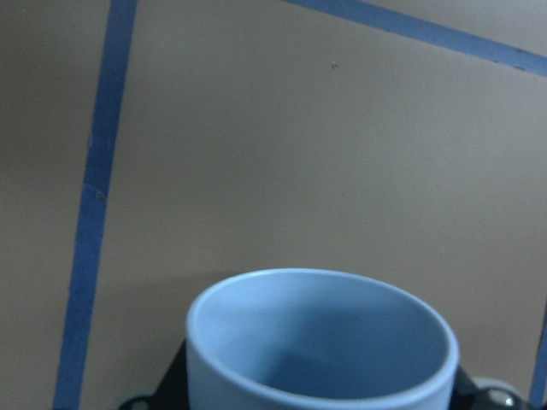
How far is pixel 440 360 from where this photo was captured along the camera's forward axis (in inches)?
6.16

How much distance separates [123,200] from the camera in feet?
0.532

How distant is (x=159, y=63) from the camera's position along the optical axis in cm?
16.2

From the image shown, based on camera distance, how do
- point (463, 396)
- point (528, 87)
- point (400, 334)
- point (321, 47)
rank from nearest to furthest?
point (463, 396)
point (400, 334)
point (321, 47)
point (528, 87)

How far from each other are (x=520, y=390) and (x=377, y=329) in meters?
0.131

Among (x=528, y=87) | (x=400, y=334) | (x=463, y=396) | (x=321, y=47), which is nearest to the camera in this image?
(x=463, y=396)

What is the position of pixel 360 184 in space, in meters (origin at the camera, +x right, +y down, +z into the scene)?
(0.040, -0.010, 0.188)

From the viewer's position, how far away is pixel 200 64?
166 mm

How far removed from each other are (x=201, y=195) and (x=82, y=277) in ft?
0.190

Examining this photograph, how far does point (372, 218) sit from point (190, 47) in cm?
11.2

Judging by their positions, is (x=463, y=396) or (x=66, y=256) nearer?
(x=463, y=396)

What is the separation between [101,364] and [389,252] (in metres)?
0.138

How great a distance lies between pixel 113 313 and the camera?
0.164 metres

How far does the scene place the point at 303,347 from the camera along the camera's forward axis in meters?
0.157

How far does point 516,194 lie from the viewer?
21.0cm

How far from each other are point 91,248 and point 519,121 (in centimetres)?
21.7

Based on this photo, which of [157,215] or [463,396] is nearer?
[463,396]

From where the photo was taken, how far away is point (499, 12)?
0.201 metres

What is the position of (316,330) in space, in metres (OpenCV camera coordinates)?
(0.017, 0.049, 0.158)

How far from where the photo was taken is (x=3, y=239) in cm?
15.2

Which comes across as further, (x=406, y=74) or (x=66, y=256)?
(x=406, y=74)

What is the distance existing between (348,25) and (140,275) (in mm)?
144

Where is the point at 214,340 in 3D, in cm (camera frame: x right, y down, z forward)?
(-2.1, 4.8, 14.2)

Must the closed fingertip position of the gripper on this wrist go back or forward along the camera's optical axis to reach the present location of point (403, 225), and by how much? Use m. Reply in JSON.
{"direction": "forward", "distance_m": 0.035}

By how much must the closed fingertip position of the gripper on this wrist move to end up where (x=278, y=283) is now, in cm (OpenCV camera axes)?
(-1.1, -2.6, 0.2)

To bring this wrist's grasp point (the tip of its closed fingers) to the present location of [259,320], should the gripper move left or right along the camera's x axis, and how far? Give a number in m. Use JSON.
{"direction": "left", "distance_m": 0.018}

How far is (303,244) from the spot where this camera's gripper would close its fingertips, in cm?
4.6
